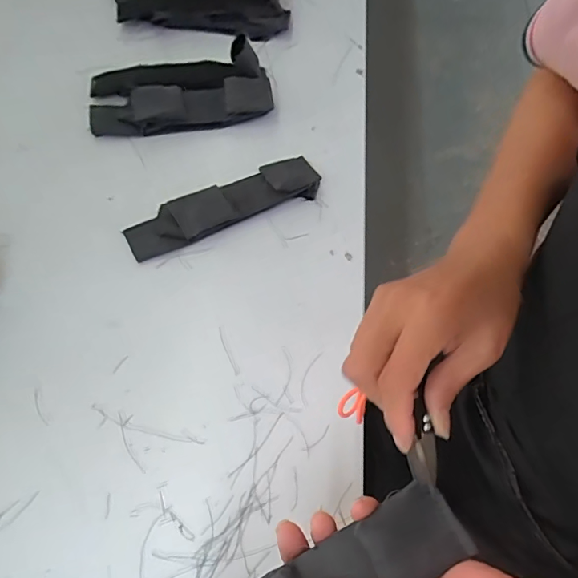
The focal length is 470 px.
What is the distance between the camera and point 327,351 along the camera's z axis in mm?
407

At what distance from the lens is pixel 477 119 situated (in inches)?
67.22

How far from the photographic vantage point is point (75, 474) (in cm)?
35.5

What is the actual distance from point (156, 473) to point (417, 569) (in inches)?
8.85

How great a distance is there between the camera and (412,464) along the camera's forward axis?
0.235m

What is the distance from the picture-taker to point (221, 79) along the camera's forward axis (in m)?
0.575

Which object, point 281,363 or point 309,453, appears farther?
point 281,363

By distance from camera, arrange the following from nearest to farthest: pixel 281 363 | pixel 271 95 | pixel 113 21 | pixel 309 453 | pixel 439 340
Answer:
pixel 439 340, pixel 309 453, pixel 281 363, pixel 271 95, pixel 113 21

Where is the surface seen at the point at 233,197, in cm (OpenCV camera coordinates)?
(-5.4, -8.6, 49.0)

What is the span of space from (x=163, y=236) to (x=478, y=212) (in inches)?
11.57

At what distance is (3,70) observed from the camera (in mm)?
631

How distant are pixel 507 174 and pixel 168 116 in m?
0.376

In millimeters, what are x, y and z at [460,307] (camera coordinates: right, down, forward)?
(85, 10, 229)

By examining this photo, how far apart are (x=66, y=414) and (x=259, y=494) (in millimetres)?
175

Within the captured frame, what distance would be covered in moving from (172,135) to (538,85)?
1.205ft

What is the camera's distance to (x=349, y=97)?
0.580m

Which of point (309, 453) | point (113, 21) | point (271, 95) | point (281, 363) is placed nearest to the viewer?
point (309, 453)

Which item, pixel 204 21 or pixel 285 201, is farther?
pixel 204 21

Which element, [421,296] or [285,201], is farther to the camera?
[285,201]

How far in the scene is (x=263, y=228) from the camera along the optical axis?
480 mm

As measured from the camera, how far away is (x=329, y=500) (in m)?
0.342

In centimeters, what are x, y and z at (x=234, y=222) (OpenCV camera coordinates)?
(-5.2, -6.0, 47.6)

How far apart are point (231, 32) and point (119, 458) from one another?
535mm
